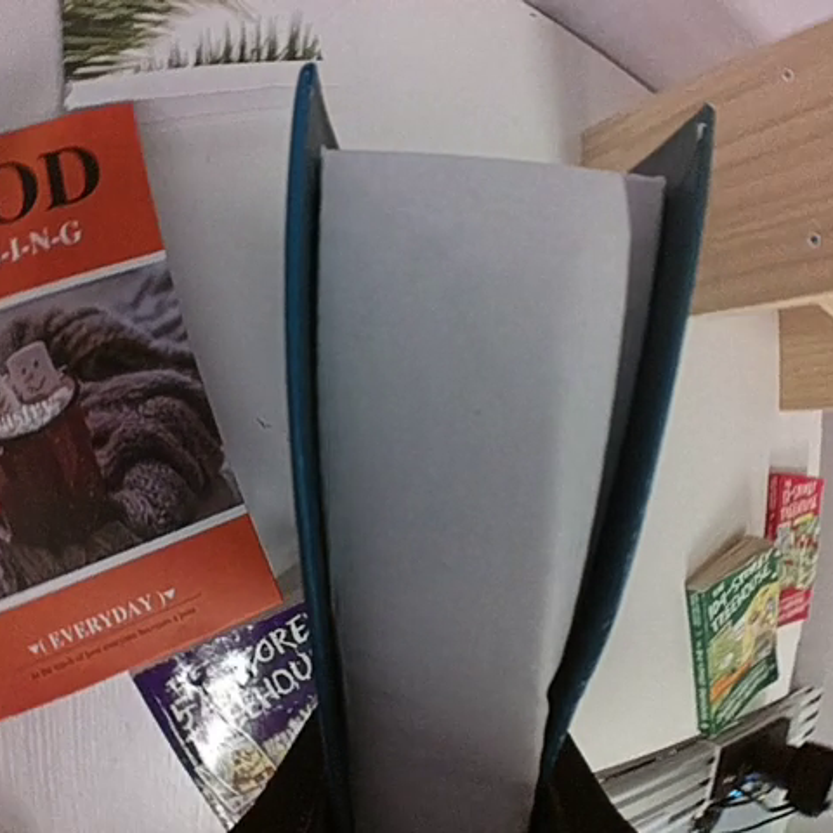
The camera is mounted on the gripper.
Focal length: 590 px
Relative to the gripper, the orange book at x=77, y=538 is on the left.
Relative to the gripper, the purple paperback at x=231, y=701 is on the left.
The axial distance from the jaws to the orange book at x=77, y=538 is 124 mm.
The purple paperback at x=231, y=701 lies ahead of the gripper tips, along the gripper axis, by 126 mm.
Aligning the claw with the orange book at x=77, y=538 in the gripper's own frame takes 167 mm left and 68 mm down.
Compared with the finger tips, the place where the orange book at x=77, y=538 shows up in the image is higher.
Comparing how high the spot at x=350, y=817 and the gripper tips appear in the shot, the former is lower.
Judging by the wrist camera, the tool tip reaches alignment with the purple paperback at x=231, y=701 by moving down.
